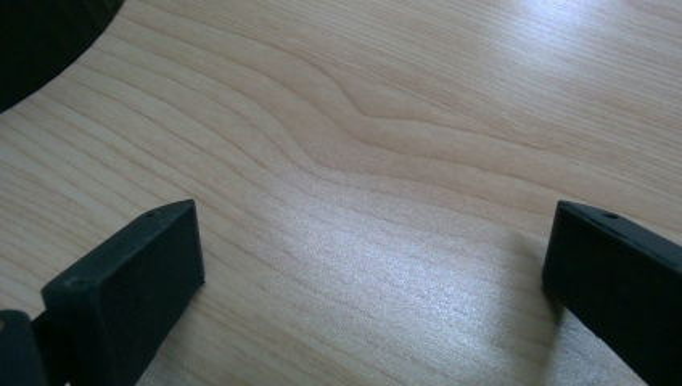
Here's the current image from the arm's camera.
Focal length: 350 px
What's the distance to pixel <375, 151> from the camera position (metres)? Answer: The camera is 0.117 metres from pixel <375, 151>.
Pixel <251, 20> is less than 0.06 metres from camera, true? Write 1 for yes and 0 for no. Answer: 0
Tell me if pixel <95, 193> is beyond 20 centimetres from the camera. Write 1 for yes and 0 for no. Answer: 0
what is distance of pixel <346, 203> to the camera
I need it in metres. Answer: Pixel <346, 203> sits about 0.110 metres away.
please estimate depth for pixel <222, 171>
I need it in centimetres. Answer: I'd say 11.4 centimetres.
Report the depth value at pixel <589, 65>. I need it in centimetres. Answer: Depth: 13.3 centimetres.
